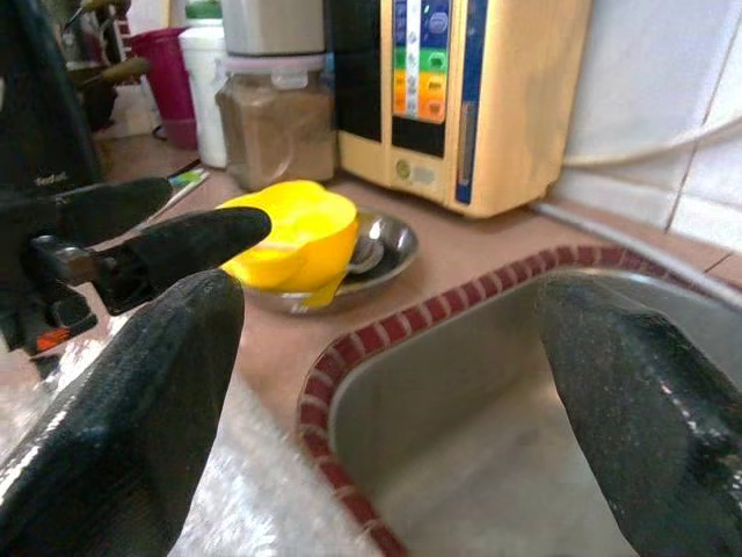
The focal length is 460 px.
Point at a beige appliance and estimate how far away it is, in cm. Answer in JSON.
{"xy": [457, 87], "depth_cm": 38.3}
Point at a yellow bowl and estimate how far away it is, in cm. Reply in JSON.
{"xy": [313, 219], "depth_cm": 37.0}
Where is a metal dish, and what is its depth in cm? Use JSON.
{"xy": [379, 226], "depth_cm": 38.9}
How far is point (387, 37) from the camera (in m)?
0.425
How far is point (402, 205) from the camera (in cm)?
49.2
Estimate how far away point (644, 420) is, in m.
0.065
